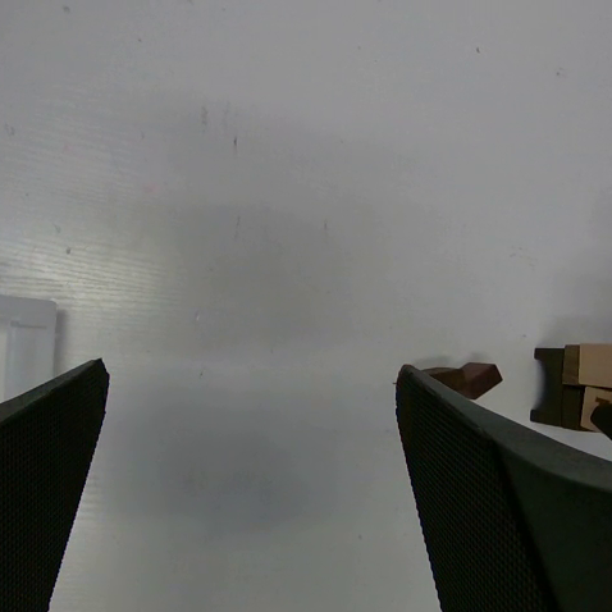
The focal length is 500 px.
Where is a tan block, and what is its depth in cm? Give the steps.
Pixel: (604, 365)
Opposite edges: (605, 386), (608, 344)
Span in pixels = sqrt((608 - 605)^2 + (386 - 344)^2) = 42 px
Actual span ≈ 2.9 cm
Depth = focal length * actual span / span in pixels = 500 * 2.9 / 42 = 34.5 cm
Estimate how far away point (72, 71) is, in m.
0.323
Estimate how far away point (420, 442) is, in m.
0.122
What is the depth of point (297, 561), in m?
0.343
